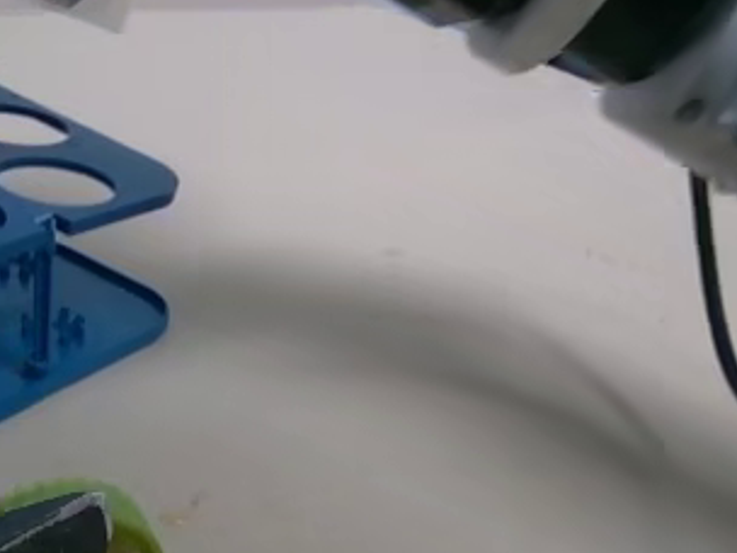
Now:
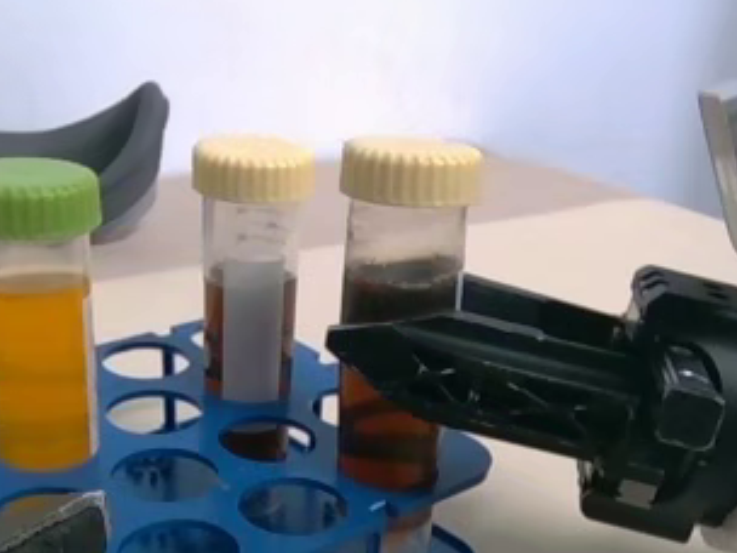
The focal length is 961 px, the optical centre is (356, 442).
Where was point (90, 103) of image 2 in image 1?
out of view
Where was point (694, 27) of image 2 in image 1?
out of view
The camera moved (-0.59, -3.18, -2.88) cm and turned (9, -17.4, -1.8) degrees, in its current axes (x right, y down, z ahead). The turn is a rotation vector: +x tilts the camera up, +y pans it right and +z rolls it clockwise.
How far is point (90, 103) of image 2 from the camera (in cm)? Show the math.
In image 1: out of view, so can't triangulate
Estimated depth ≈ 65.1 cm
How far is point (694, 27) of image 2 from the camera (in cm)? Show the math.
In image 1: out of view, so can't triangulate
Estimated depth ≈ 100.6 cm
